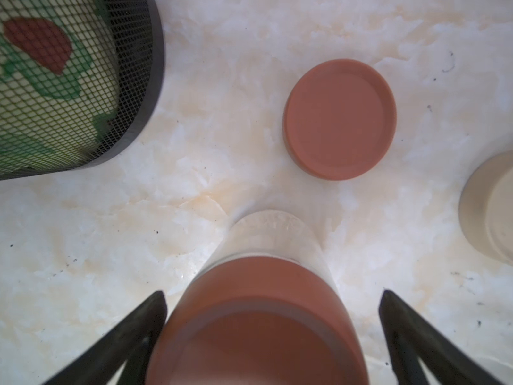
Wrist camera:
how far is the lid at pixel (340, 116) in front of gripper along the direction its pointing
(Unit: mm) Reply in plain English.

The gripper's remaining advance to be level with the lid at pixel (340, 116) is 97 millimeters.

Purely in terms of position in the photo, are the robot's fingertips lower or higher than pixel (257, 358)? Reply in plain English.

The robot's fingertips are higher in the photo.

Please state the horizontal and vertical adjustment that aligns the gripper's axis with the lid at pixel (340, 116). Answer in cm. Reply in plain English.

The in-plane displacement from the gripper axis to the lid at pixel (340, 116) amounts to 4.8 centimeters right and 5.9 centimeters up.

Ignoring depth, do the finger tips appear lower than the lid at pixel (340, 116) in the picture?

Yes.

